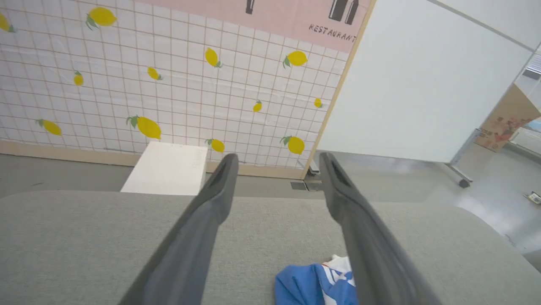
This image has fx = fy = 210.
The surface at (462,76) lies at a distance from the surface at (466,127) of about 41.3 cm.
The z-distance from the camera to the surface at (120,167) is 82.0 cm.
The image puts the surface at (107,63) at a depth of 61.8 cm.
